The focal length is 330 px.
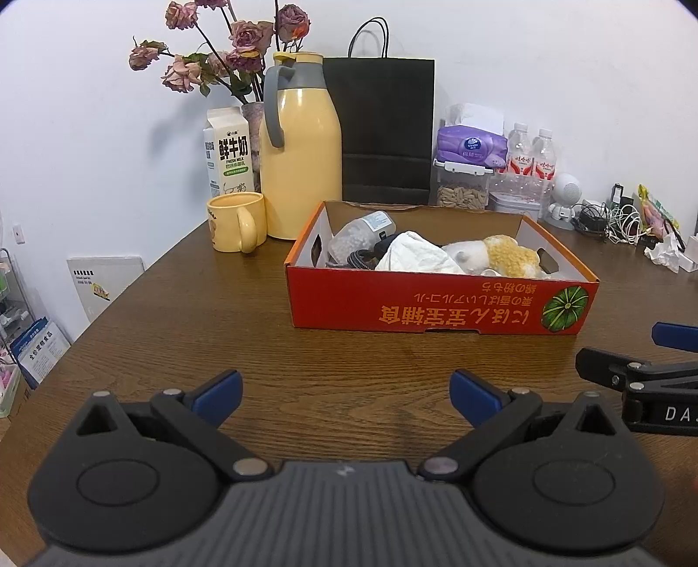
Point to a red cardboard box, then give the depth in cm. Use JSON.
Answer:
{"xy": [436, 307], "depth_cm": 29.9}

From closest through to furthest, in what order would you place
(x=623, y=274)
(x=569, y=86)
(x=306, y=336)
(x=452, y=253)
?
(x=306, y=336) → (x=452, y=253) → (x=623, y=274) → (x=569, y=86)

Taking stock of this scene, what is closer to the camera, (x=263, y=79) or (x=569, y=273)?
(x=569, y=273)

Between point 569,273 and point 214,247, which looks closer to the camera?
point 569,273

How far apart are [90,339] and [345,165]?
53.1 cm

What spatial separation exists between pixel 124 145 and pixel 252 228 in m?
0.642

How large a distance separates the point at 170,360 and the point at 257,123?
47.1 cm

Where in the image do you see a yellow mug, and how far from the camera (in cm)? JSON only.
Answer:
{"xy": [237, 222], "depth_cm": 46.7}

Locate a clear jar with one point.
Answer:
(362, 233)

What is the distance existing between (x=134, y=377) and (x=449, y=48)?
0.806 m

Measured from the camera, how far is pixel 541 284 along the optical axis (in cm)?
27.5

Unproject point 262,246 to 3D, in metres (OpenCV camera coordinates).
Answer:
(-0.137, -0.074, 0.516)

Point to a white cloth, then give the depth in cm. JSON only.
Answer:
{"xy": [414, 255], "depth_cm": 30.2}

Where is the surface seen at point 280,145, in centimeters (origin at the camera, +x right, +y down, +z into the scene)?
(-9.8, -21.7, 44.2)

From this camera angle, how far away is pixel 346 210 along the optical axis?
0.488m

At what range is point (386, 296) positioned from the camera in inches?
11.65

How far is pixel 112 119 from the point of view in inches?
25.76

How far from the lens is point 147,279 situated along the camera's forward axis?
42.6cm

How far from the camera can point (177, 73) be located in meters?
0.405

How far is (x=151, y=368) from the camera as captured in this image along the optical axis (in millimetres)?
270

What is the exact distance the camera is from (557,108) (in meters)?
0.572
